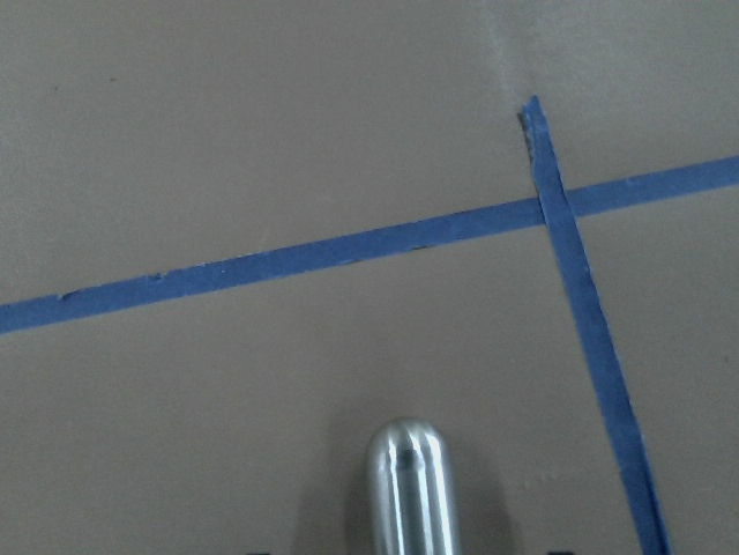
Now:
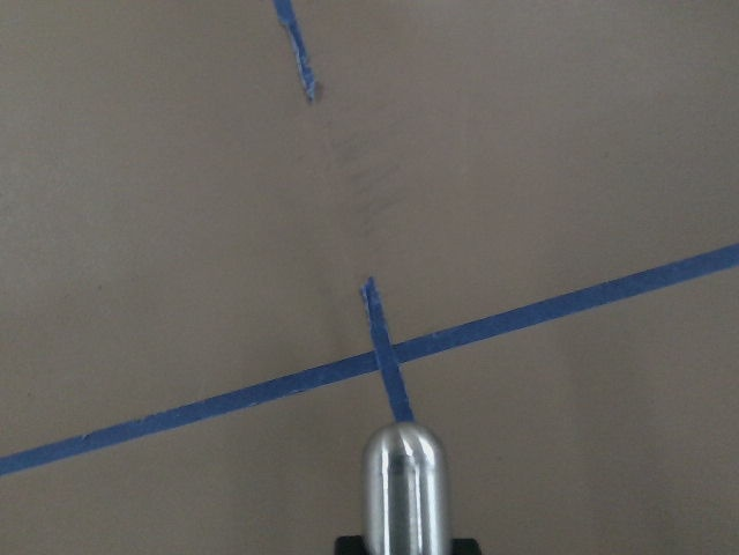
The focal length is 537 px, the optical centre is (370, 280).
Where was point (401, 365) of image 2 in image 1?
[578, 220]
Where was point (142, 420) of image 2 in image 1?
[164, 275]
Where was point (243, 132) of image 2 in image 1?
out of view
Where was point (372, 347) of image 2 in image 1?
[535, 192]
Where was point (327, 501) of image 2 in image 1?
[461, 411]
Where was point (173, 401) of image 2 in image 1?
[217, 251]
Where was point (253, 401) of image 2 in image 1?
[347, 258]
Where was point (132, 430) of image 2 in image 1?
[145, 290]
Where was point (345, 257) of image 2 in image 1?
[496, 67]
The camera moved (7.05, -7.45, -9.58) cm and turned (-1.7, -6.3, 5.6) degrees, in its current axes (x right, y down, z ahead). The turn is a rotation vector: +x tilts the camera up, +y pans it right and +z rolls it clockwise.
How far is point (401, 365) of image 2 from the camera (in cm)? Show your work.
Same point in image 1: (578, 220)
Lens distortion: small
With the camera's turn undone = (578, 220) rotated by (1.7, 6.3, -5.6) degrees = (642, 176)
Parallax in x = 642 - 401 = 241 px
Pixels from centre = 642 - 370 = 272 px
Depth = (focal length * move right - pixels from centre * move ahead) / parallax = (537 * 7.05 - 272 * (-9.58)) / 241 = (3785.85 - (-2605.76)) / 241 = 6391.61 / 241 = 26.5 cm
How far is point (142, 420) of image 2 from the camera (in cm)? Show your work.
Same point in image 1: (164, 275)
Lens distortion: small
With the camera's turn undone = (164, 275) rotated by (1.7, 6.3, -5.6) degrees = (229, 276)
Parallax in y = 276 - 420 = -144 px
Pixels from centre = 276 - 280 = -4 px
Depth = (focal length * move down - pixels from centre * move ahead) / parallax = (537 * (-7.45) - (-4) * (-9.58)) / (-144) = (-4000.65 - 38.32) / (-144) = -4038.97 / (-144) = 28.0 cm
